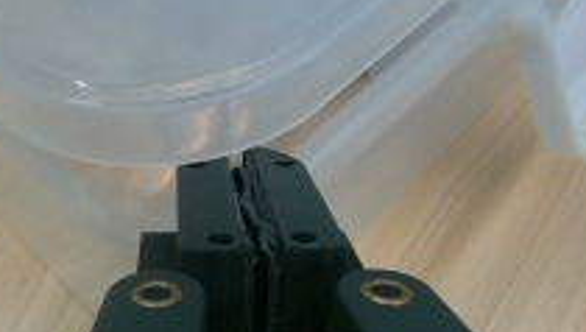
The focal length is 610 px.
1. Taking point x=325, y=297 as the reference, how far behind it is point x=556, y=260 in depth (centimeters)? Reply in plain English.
Point x=556, y=260 is 14.5 centimetres farther back.
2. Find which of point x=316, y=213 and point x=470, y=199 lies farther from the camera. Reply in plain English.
The more distant is point x=470, y=199.
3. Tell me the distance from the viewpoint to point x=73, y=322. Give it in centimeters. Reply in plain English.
Close to 19.3 centimetres.
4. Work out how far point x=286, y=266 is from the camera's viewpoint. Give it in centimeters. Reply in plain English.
Roughly 8.5 centimetres from the viewpoint.
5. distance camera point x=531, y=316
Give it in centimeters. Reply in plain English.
That's 21.8 centimetres.
